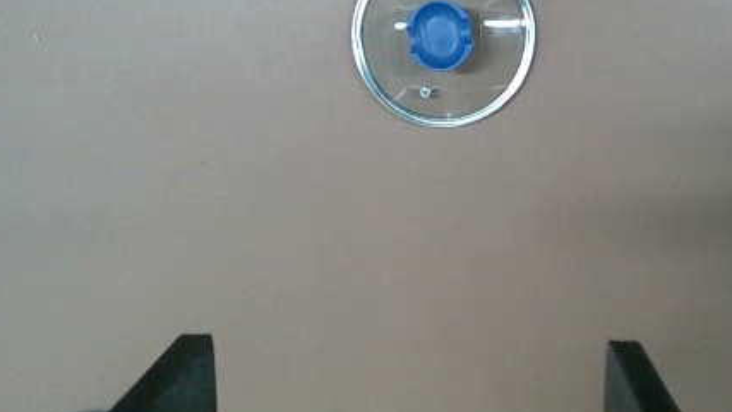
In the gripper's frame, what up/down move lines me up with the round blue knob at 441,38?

4.0 inches up.

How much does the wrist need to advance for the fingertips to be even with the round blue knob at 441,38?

Roughly 16.8 inches.

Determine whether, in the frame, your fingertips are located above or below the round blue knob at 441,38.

Below.

